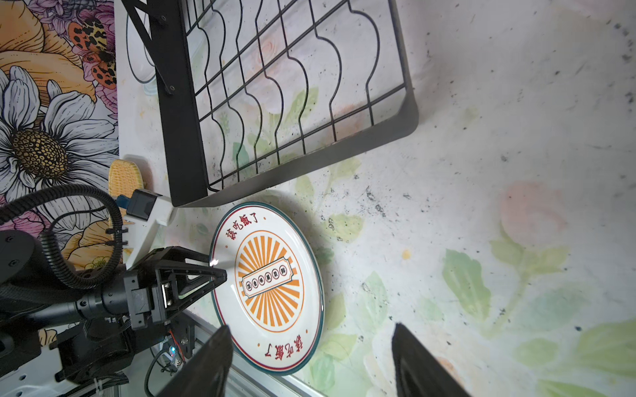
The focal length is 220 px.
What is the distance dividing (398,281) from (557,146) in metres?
0.142

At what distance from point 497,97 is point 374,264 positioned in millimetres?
155

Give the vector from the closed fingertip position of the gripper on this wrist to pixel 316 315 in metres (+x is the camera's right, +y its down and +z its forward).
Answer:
(0.006, 0.056, 0.149)

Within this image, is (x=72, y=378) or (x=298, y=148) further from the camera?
(x=72, y=378)

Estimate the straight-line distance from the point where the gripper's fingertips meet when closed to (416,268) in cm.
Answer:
13.8

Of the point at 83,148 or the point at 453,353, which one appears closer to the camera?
the point at 453,353

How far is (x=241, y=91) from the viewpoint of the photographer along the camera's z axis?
0.303 m

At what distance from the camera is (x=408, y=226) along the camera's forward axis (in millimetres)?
198

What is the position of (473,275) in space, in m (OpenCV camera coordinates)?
(0.126, 0.047, 0.174)

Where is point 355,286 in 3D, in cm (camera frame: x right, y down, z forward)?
(4.5, 7.3, 22.9)

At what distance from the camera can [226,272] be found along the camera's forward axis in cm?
30.2

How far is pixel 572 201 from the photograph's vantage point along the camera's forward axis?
0.142m

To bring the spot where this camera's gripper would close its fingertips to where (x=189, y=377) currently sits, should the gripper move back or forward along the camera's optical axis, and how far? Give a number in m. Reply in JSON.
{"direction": "back", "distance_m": 0.028}

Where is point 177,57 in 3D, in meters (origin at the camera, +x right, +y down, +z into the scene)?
(-0.188, -0.202, 0.313)

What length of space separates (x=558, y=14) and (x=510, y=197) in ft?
0.359

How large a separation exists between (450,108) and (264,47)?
0.724 ft

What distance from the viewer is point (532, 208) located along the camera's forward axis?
0.153 meters

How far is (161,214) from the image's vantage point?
0.272 metres

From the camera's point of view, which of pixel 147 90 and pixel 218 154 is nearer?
pixel 218 154

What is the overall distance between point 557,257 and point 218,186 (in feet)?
1.212

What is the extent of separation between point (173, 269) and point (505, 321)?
321 millimetres

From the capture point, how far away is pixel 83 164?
57.0 cm

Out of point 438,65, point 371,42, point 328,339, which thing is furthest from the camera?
point 328,339

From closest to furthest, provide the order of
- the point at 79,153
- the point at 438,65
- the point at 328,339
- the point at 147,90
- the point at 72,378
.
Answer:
1. the point at 438,65
2. the point at 328,339
3. the point at 72,378
4. the point at 147,90
5. the point at 79,153

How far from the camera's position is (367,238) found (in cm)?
21.9

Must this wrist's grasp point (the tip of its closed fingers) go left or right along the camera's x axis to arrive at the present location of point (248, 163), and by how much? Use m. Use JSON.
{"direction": "left", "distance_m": 0.085}

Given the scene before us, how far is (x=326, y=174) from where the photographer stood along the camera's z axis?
240mm
